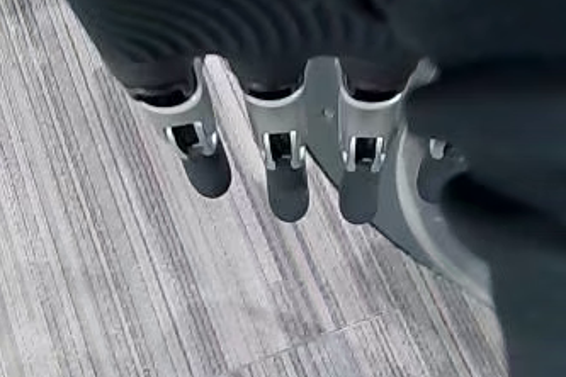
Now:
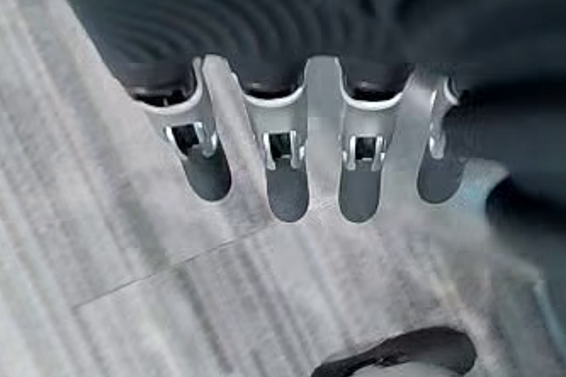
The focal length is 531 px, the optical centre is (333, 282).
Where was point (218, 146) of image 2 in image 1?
on the gripper
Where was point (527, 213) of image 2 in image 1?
on the gripper
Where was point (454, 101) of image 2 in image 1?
on the gripper
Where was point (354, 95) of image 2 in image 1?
on the gripper
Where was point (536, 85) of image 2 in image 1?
on the gripper
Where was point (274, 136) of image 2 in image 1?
on the gripper
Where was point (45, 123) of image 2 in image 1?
[129, 238]
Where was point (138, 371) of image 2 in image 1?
out of view
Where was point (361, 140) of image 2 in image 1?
on the gripper
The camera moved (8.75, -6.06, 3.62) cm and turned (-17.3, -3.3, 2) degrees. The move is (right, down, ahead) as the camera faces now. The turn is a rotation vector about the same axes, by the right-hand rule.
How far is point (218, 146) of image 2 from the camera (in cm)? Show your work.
In image 1: it moves with the camera, so can't triangulate
Depth ~ 16.5 cm
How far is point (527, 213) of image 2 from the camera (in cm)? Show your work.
In image 1: it moves with the camera, so can't triangulate
Depth ~ 7.2 cm
